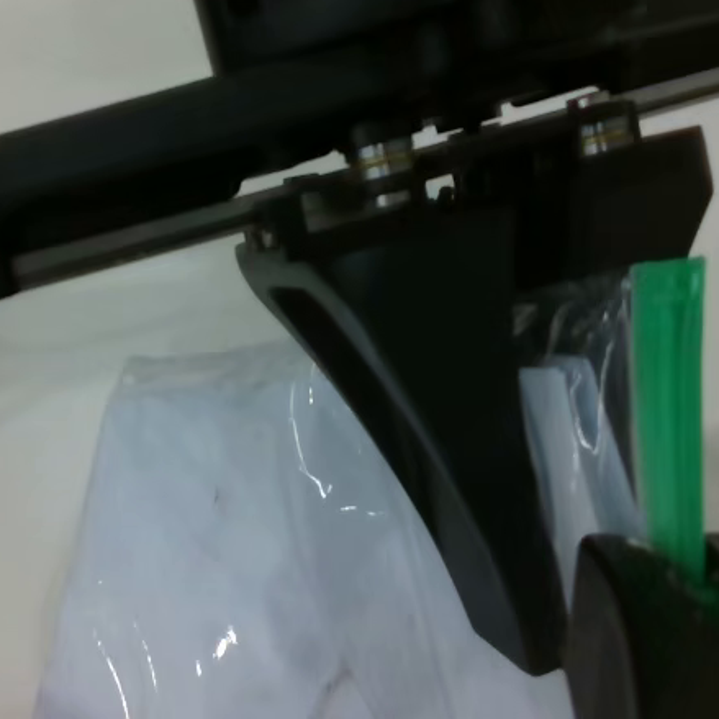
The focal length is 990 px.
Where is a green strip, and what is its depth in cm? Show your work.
Pixel: (670, 408)
Edges: (667, 261), (667, 554)
Apparent size = 554 - 261 = 293 px
True size: about 3.4 cm
Depth = focal length * true size / apparent size = 990 * 3.4 / 293 = 11.5 cm
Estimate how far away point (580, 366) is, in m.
0.13
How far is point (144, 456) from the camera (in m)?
0.35
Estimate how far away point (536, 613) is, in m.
0.14
